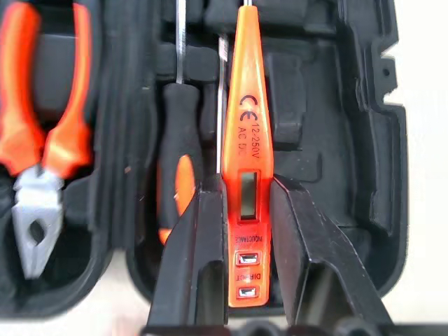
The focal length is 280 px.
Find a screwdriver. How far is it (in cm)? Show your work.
Position in the image: (248, 155)
Edge pixels: (222, 153), (272, 153)
Size in pixels = 272 - 222 = 50 px
True size ≈ 1.7 cm
Distance = focal length · true size / size in pixels = 280 · 1.7 / 50 = 9.5 cm
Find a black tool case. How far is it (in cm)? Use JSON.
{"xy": [339, 139], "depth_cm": 15.7}
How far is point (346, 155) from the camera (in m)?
0.15
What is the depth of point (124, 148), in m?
0.13
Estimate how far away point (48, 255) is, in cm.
12.0
